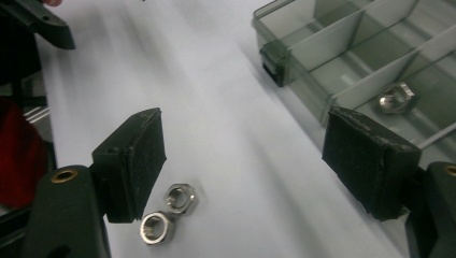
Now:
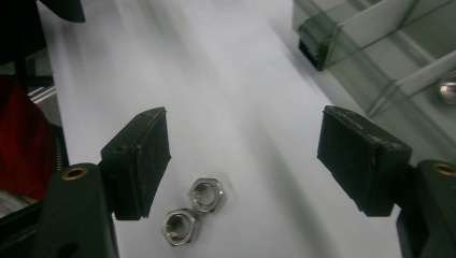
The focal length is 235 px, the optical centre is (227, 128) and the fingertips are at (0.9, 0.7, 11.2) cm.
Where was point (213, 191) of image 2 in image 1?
[185, 195]
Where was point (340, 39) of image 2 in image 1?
[291, 61]
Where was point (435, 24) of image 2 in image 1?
[378, 46]
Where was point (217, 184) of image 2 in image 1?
[189, 189]
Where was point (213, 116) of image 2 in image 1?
[189, 128]
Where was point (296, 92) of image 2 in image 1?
[261, 106]
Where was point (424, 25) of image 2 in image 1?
[369, 47]
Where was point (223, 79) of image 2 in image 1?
[198, 95]
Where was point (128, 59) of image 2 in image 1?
[116, 79]
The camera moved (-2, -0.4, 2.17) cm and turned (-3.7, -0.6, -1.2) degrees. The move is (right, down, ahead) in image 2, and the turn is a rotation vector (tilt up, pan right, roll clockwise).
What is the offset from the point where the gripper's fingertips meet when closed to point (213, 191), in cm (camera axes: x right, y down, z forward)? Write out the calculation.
Match in image 1: (185, 195)
Lens distortion: small
Without the rotation = (185, 195) rotated by (3.7, 0.6, 1.2) degrees = (187, 178)
Shift in x = 187 - 213 = -26 px
Pixels from centre = 187 - 227 = -40 px
Depth = (focal length * move right - pixels from centre * move ahead) / shift = (235 * (-2) - (-40) * 2.17) / (-26) = (-470 - (-86.8)) / (-26) = -383.2 / (-26) = 14.7 cm
Right of the camera = (x - centre x) * depth / focal length = (213 - 227) * 14.7 / 235 = -0.9 cm
Down from the camera = (y - centre y) * depth / focal length = (191 - 128) * 14.7 / 235 = 3.9 cm
From the fingertips = (right, down, depth) - fingertips = (-0.9, 3.9, 14.7) - (0.9, 0.7, 11.2) = (-1.8, 3.2, 3.5) cm
Would the fingertips close on that exact spot? no
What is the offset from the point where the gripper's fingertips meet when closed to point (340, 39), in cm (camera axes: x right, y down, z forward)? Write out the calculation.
Match in image 1: (291, 61)
Lens distortion: small
Without the rotation = (291, 61) rotated by (3.7, 0.6, 1.2) degrees = (297, 45)
Shift in x = 297 - 340 = -43 px
Pixels from centre = 297 - 227 = 70 px
Depth = (focal length * move right - pixels from centre * move ahead) / shift = (235 * (-2) - 70 * 2.17) / (-43) = (-470 - 151.9) / (-43) = -621.9 / (-43) = 14.5 cm
Right of the camera = (x - centre x) * depth / focal length = (340 - 227) * 14.5 / 235 = 7.0 cm
Down from the camera = (y - centre y) * depth / focal length = (39 - 128) * 14.5 / 235 = -5.5 cm
From the fingertips = (right, down, depth) - fingertips = (7.0, -5.5, 14.5) - (0.9, 0.7, 11.2) = (6.1, -6.2, 3.3) cm
Would the fingertips close on that exact spot? no
